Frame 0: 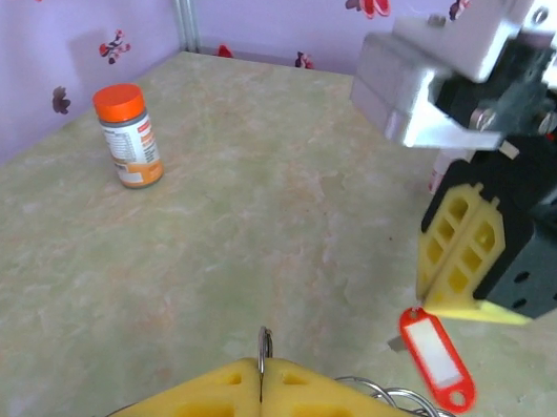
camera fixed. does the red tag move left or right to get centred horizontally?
Left.

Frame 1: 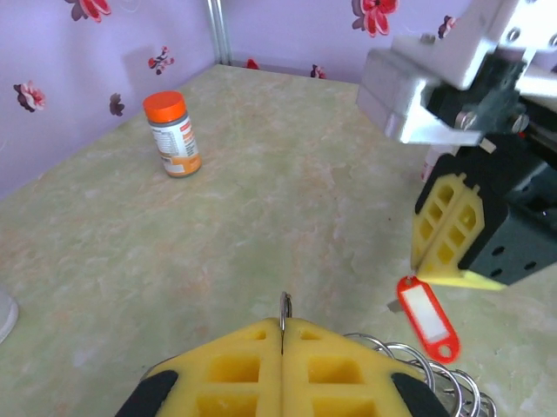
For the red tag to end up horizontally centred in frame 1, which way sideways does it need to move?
Left.

